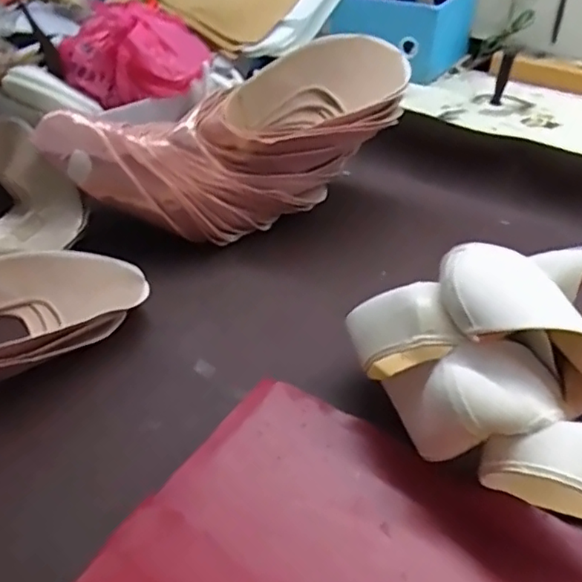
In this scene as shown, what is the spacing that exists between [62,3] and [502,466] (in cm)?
99.2

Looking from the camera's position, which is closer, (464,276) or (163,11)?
(464,276)

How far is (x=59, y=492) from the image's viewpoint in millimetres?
563

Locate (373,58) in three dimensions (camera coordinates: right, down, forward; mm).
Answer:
(87, -248, 626)

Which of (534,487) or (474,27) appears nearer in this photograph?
(534,487)

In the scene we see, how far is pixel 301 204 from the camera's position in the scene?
0.65 m

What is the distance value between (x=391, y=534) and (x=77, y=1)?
99.1cm

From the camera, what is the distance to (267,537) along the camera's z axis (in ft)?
1.19

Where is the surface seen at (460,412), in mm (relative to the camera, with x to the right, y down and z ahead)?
(101, 72, 350)

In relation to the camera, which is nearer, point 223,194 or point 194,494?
point 194,494

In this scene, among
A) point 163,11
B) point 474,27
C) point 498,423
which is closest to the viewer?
point 498,423

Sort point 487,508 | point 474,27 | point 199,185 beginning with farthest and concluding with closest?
1. point 474,27
2. point 199,185
3. point 487,508

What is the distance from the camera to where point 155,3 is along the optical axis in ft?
2.52

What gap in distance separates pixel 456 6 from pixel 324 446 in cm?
64.9

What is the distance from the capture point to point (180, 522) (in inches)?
14.64

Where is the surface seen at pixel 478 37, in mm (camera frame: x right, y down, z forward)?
(272, -368, 854)

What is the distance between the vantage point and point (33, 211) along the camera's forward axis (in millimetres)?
638

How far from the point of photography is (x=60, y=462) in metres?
0.55

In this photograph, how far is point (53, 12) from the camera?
97.0 cm

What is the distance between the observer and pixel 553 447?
334 millimetres

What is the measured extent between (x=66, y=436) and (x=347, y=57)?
1.556ft

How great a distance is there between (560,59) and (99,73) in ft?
1.98
